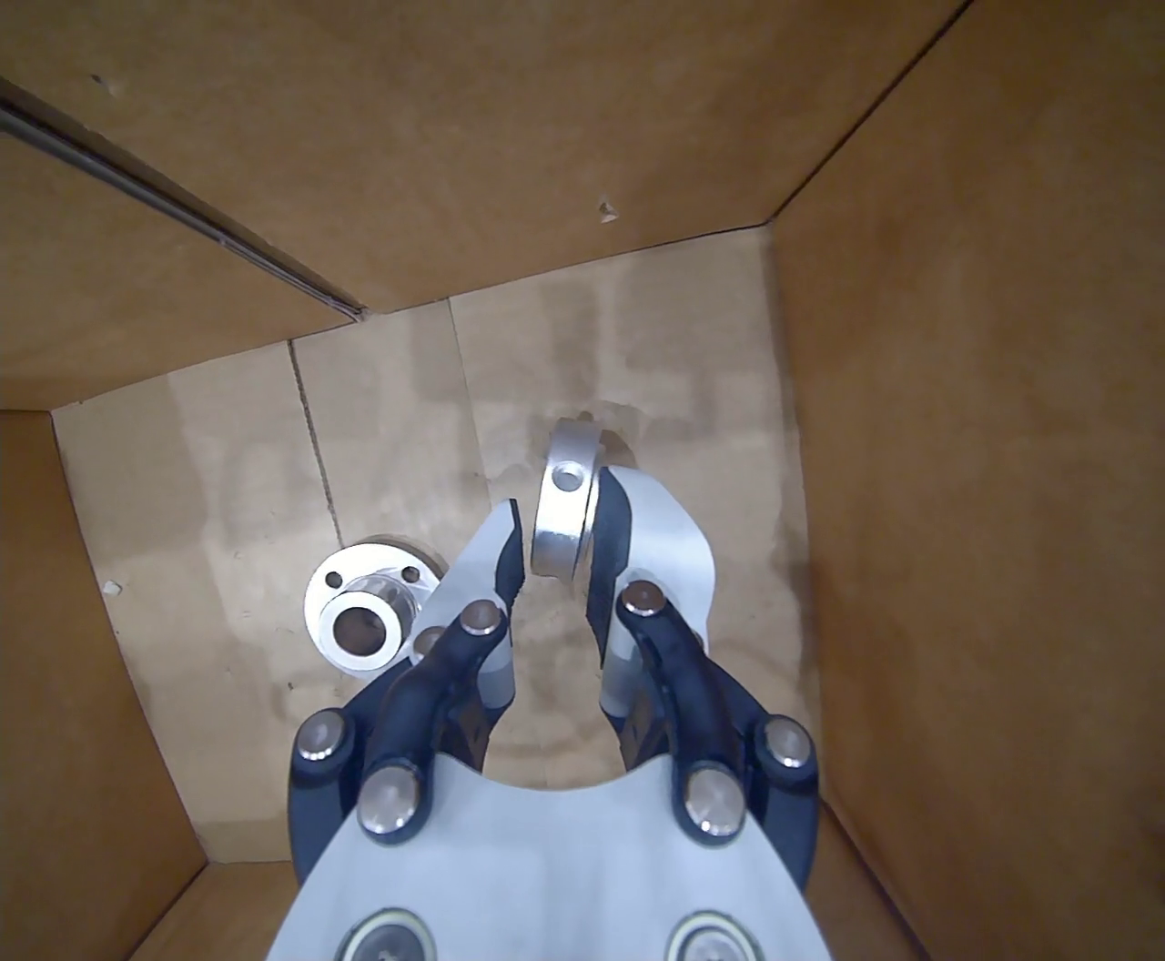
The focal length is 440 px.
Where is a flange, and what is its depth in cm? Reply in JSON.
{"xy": [365, 620], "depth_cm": 16.2}
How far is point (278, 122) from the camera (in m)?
0.062
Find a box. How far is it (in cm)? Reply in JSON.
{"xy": [957, 454], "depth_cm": 9.4}
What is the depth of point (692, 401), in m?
0.163
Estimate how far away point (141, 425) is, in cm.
16.7
